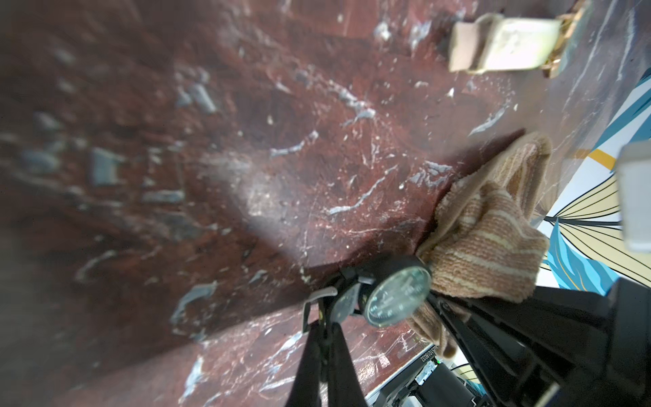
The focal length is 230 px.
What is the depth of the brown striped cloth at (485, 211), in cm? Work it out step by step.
True span: about 7.5 cm
Edge pixels: (477, 297), (490, 160)
Span in pixels = sqrt((490 - 477)^2 + (297 - 160)^2) = 138 px
Distance from the camera = focal length * true span / span in pixels = 230 * 7.5 / 138 = 12.5 cm
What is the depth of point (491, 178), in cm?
14.7
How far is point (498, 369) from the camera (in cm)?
12.2
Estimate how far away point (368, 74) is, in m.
0.071
